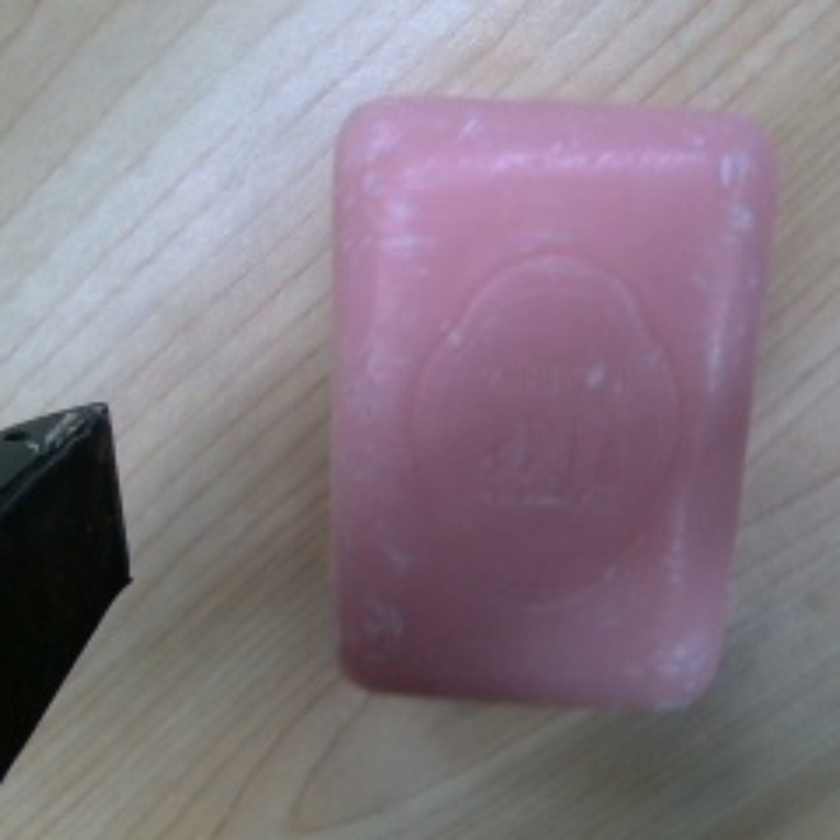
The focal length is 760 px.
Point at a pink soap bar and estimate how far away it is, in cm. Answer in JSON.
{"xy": [554, 229], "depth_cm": 8.4}
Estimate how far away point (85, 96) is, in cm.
11.4
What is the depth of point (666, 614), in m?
0.09
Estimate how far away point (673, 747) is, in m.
0.13
